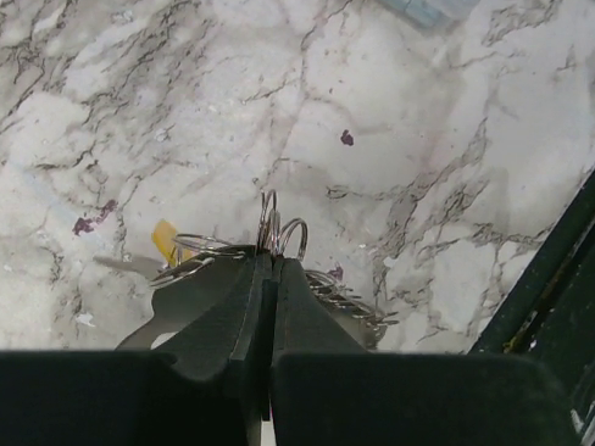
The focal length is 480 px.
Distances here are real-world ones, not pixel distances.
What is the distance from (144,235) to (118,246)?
0.045 feet

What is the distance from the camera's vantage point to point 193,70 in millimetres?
263

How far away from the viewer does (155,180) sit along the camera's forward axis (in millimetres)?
252

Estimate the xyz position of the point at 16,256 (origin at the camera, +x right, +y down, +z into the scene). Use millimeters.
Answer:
(-137, 16, 232)

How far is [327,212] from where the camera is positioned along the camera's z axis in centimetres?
27.4

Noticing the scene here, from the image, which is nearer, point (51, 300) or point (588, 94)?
point (51, 300)

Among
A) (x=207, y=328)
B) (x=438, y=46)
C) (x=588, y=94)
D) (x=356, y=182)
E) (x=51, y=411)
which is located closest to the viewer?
(x=51, y=411)

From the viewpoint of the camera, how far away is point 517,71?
1.044ft

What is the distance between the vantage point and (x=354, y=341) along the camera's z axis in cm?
8.6

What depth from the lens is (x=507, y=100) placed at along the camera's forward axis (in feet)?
1.029

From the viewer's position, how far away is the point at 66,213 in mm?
239

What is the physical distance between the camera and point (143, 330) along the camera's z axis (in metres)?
0.240

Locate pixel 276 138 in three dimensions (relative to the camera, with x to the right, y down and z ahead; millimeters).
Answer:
(-12, -48, 271)

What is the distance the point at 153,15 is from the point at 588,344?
33.5 centimetres

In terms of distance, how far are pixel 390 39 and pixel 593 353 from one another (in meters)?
0.241

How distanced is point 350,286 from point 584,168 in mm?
189

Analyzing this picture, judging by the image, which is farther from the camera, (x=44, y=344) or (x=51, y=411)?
(x=44, y=344)

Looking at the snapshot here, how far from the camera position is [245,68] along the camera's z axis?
0.271 m

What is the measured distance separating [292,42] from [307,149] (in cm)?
6.5

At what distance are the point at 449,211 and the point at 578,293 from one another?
0.108 m

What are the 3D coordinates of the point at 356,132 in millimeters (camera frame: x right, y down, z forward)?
(35, -54, 284)

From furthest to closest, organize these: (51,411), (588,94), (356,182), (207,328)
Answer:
1. (588,94)
2. (356,182)
3. (207,328)
4. (51,411)
